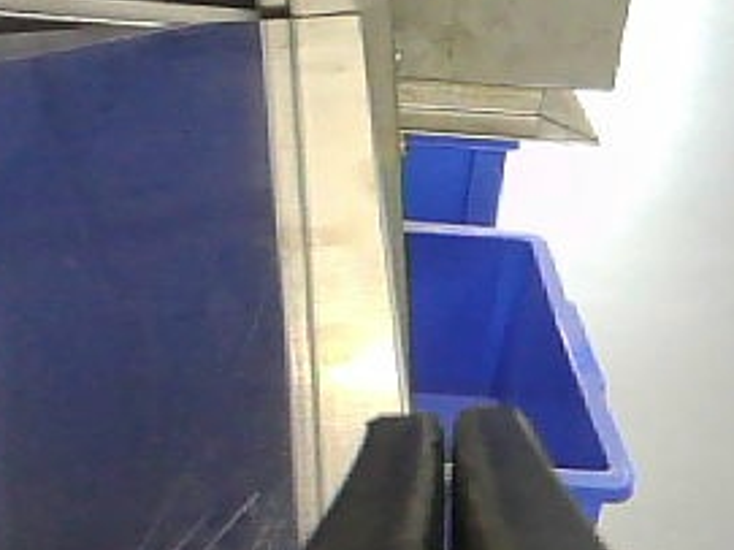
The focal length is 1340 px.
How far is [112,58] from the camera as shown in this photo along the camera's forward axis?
601mm

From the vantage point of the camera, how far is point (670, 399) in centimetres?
162.8

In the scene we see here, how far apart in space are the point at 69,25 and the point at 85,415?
1.056ft

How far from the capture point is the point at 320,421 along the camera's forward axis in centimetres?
38.0

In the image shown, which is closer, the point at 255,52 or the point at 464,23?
the point at 255,52

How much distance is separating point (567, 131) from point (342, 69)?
0.23 meters

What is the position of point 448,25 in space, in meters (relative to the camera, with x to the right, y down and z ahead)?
(0.043, -0.133, 0.709)

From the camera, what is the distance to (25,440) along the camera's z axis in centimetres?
37.5

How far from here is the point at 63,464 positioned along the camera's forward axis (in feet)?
1.20

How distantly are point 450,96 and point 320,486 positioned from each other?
438 millimetres

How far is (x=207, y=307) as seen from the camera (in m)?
0.43

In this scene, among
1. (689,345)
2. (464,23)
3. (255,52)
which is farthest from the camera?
(689,345)

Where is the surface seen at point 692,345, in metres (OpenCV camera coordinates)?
(0.418, 0.091, 1.719)

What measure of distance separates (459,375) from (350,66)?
746 millimetres

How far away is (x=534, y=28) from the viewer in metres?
0.71

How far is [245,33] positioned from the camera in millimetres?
621

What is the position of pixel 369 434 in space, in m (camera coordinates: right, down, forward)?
(0.000, 0.013, 0.110)

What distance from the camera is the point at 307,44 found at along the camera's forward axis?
60.9 cm

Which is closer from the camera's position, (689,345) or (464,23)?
(464,23)

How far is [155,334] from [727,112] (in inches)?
78.61

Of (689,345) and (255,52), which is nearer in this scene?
(255,52)

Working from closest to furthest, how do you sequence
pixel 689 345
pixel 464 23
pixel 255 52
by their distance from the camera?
pixel 255 52 → pixel 464 23 → pixel 689 345

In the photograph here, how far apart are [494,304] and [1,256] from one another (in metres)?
0.83
